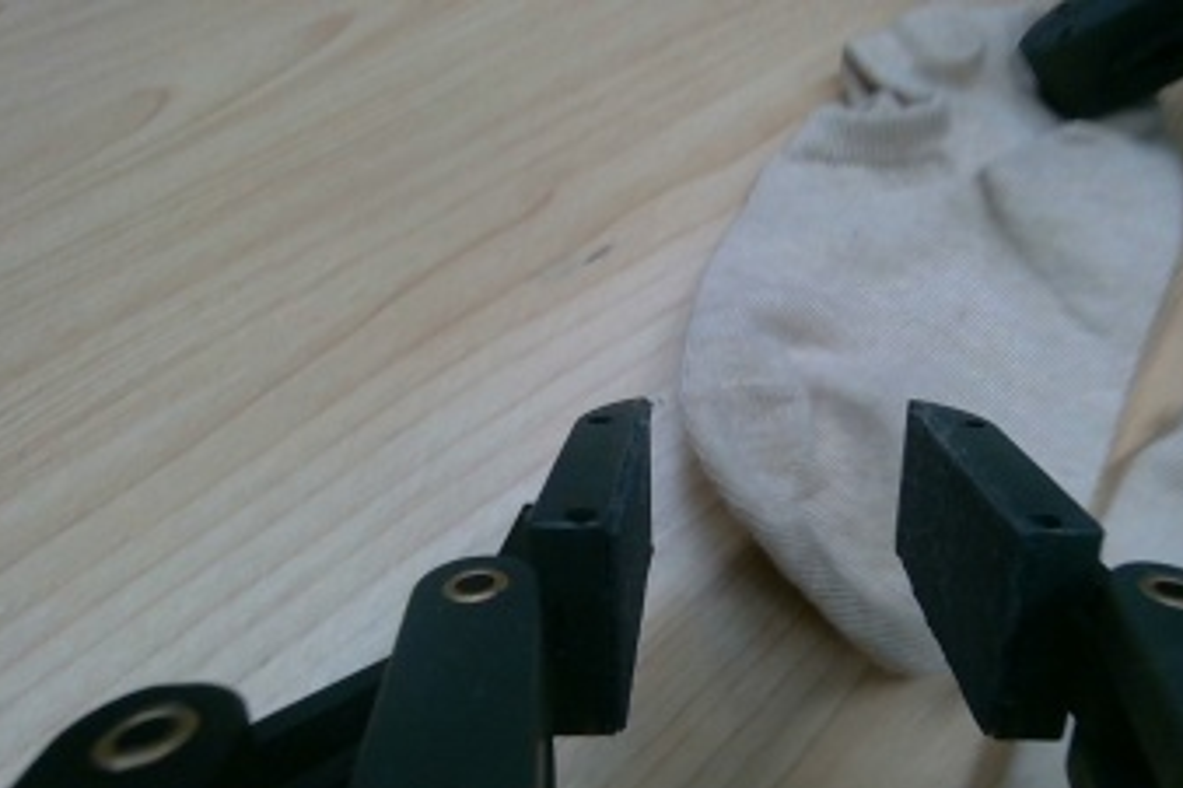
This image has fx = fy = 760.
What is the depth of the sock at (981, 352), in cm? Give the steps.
Actual size ≈ 8.7 cm
Edges: (751, 197), (1107, 438)
Size in pixels = √((1107 - 751)² + (438 - 197)²) = 430 px
Depth = focal length · actual size / size in pixels = 760 · 8.7 / 430 = 15.4 cm
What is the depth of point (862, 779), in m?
0.110
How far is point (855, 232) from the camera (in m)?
0.161
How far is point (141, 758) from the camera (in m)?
0.052
